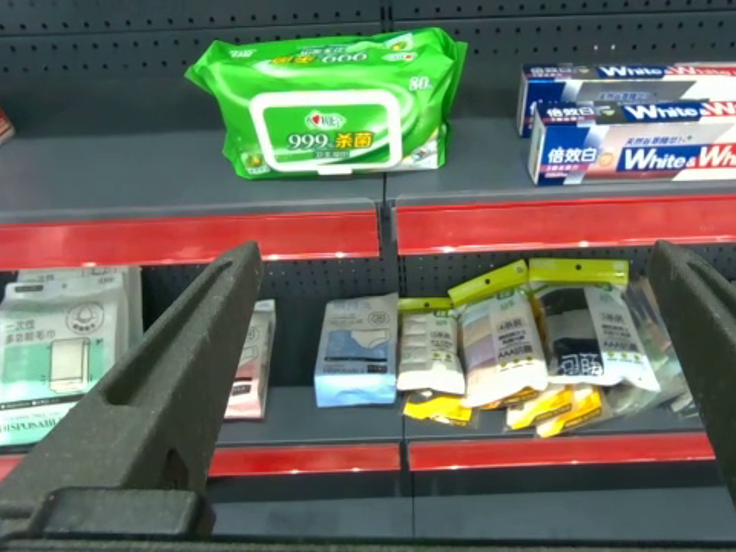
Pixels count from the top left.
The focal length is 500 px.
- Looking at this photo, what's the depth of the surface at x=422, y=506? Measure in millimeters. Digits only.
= 981
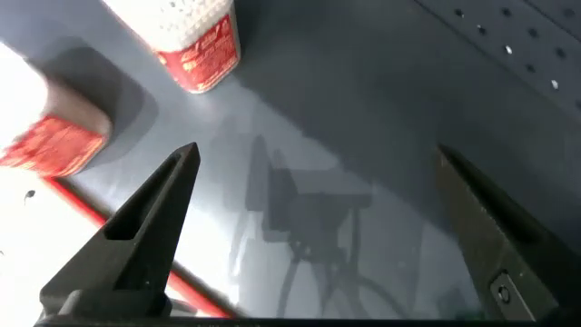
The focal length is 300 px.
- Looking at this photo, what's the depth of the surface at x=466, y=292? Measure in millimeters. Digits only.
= 224
